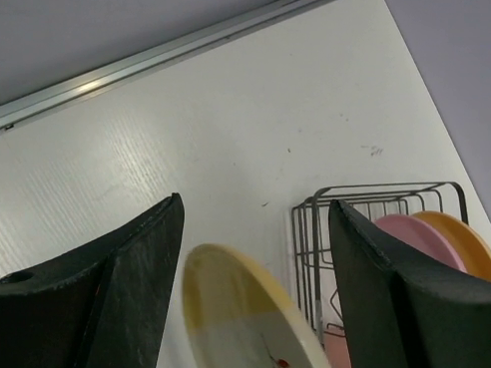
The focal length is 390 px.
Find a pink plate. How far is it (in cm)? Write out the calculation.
Location: (406, 228)
Edge pixels: (385, 216), (461, 257)
Apparent size = √((461 - 385)² + (257 - 216)²) = 86 px
Physical size ≈ 10.9 cm
Depth = focal length · physical size / apparent size = 390 · 10.9 / 86 = 49.4 cm
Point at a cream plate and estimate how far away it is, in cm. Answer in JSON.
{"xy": [255, 346], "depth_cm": 27.5}
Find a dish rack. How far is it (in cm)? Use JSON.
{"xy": [379, 200], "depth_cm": 61.8}
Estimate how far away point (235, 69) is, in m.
0.543
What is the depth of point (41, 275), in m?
0.076
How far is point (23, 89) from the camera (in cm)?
43.3
